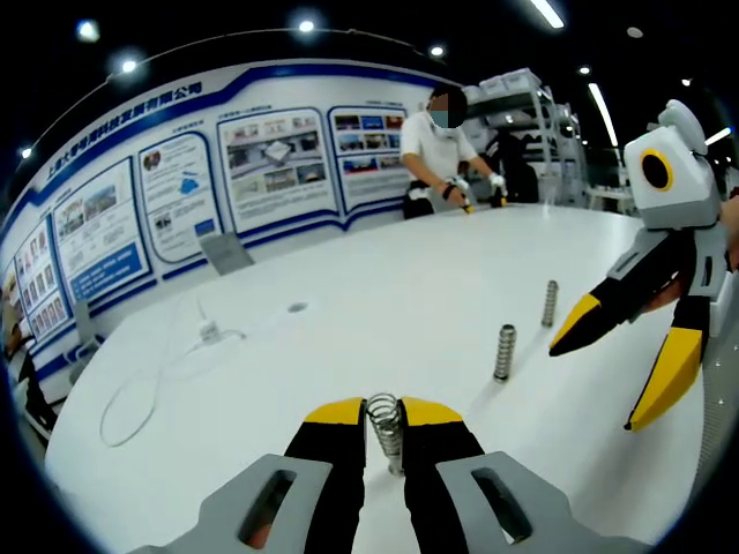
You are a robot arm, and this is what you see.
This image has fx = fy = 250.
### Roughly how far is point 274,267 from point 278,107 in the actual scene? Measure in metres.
They're about 1.81 metres apart.

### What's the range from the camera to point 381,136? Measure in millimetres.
Depth: 2236 millimetres.

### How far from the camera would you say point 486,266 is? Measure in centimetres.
I'd estimate 47 centimetres.

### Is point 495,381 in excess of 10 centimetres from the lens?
Yep.

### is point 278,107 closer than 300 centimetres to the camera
Yep.

